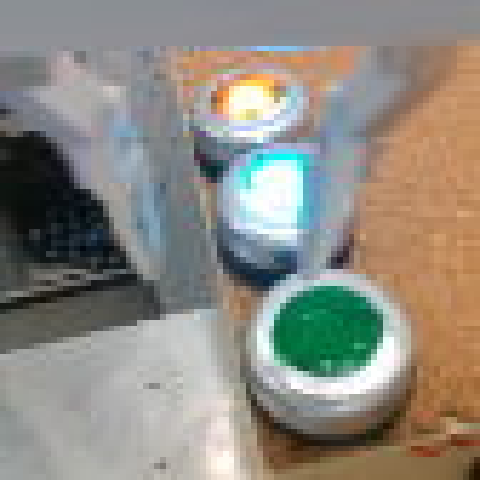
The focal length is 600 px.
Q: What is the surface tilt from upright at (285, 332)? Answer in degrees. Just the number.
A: 83
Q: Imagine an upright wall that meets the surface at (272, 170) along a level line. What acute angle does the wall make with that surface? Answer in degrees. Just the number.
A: 85
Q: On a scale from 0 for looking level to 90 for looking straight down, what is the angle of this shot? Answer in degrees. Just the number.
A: 49
